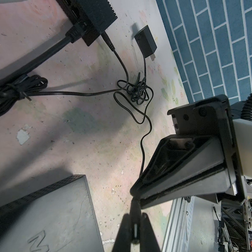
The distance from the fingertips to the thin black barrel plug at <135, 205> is 8mm.
